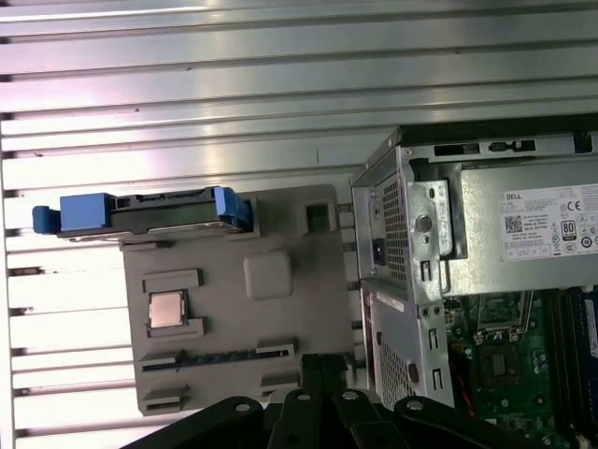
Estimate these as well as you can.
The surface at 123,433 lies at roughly 367 mm from the camera.
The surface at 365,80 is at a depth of 388 mm.
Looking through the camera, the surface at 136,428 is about 367 mm away.
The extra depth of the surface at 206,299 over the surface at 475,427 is 269 mm.
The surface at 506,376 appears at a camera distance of 359 mm.
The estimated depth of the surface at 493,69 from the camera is 393 mm.
